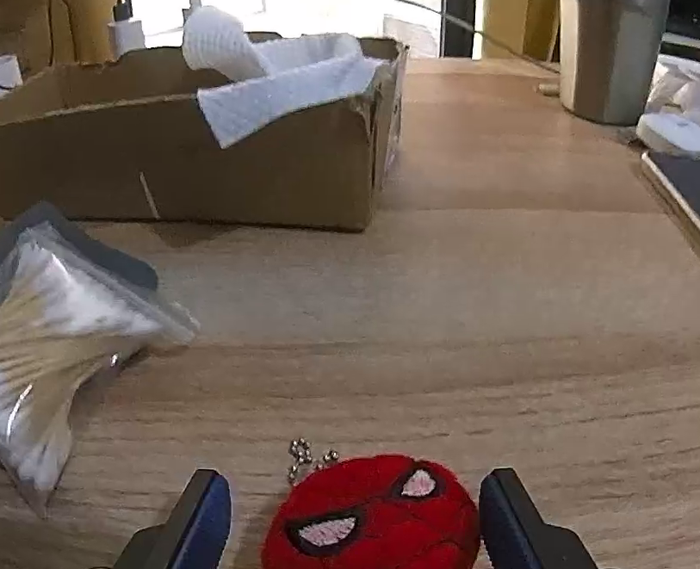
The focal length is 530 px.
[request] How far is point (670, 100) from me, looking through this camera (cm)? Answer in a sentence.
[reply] The camera sees point (670, 100) at a depth of 35.6 centimetres.
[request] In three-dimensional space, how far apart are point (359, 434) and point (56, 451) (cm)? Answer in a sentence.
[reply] The distance from point (359, 434) to point (56, 451) is 9.4 centimetres.
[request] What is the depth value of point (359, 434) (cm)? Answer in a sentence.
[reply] Relative to the camera, point (359, 434) sits at a depth of 15.7 centimetres.
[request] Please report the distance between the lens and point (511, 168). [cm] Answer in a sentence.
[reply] In this image, the depth of point (511, 168) is roughly 30.2 centimetres.
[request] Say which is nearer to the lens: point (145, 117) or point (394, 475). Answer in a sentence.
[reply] Between point (145, 117) and point (394, 475), the one closer to the camera is point (394, 475).
